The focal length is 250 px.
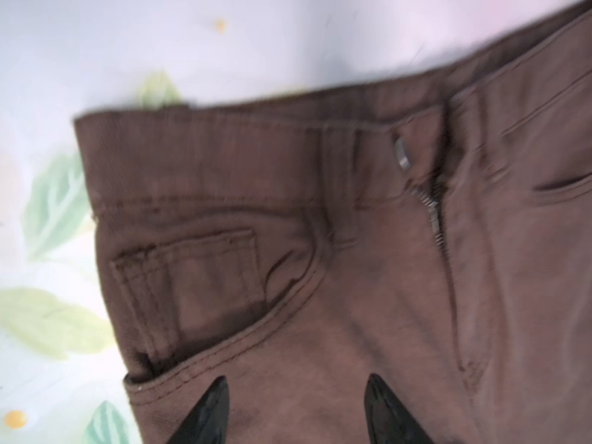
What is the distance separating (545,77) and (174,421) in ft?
0.970

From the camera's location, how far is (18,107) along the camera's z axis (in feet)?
0.339

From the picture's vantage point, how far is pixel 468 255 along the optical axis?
6.47 inches

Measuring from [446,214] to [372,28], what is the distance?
10.9 cm

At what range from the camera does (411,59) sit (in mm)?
151

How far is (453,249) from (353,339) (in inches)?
3.36

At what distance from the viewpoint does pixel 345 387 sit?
14.3cm

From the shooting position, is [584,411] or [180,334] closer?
[180,334]

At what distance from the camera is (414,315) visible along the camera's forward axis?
157 millimetres

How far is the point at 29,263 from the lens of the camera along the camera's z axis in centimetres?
10.7

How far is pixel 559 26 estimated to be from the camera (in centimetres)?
17.8

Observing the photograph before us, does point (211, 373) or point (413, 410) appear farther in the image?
point (413, 410)

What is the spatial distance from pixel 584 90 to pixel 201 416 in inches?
11.41

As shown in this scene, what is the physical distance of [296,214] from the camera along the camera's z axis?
135 millimetres

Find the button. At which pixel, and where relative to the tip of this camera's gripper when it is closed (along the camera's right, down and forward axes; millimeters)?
(402, 154), offset (63, -93, 57)

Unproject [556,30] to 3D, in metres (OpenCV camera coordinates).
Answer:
(0.175, -0.119, 0.176)

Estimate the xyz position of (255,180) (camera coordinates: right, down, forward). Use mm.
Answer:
(-21, -19, 128)

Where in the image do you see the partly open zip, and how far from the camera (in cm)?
(436, 215), 15.6 cm

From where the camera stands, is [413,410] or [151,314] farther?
[413,410]
